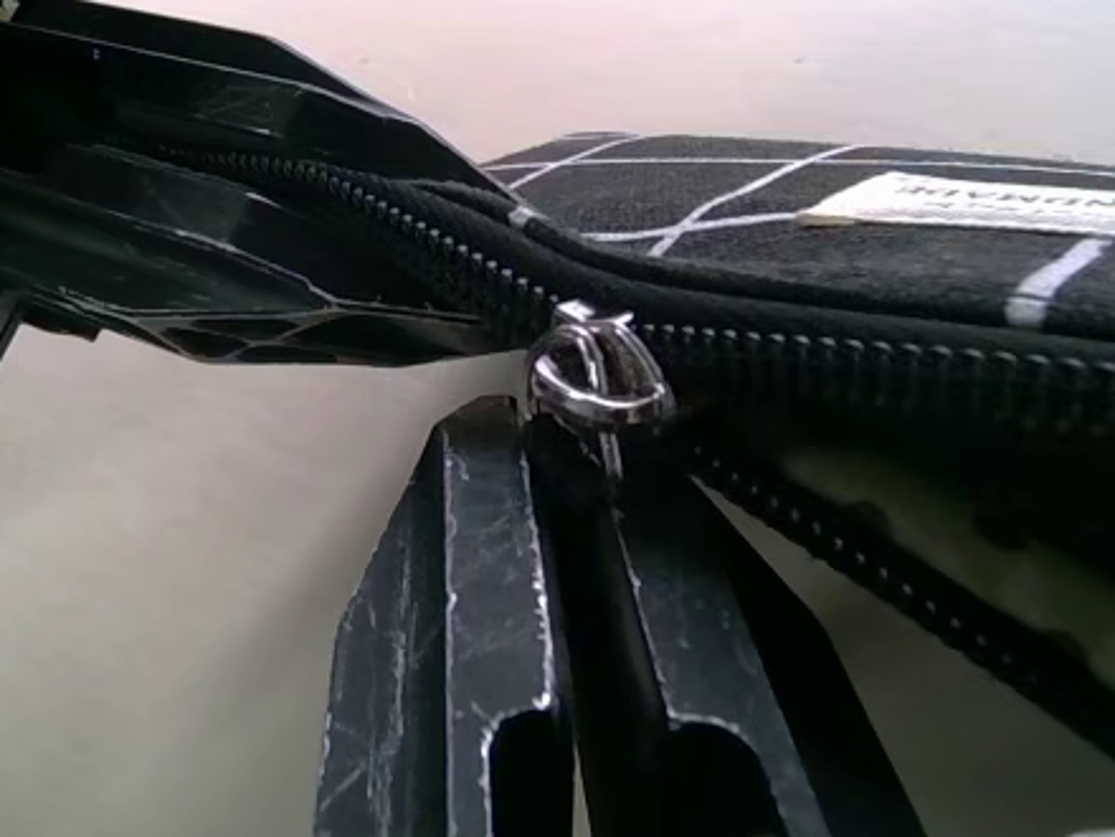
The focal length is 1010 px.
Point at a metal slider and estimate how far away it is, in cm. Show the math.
Pixel: (596, 376)
Opposite edges: (547, 333), (649, 424)
Size in the image = sqrt((649 - 547)^2 + (424 - 333)^2) = 137 px
Actual size ≈ 1.1 cm
Distance from the camera = focal length * actual size / size in the image = 1010 * 1.1 / 137 = 8.1 cm
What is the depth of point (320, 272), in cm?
10.2
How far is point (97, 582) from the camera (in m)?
0.19
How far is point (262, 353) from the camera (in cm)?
11.2
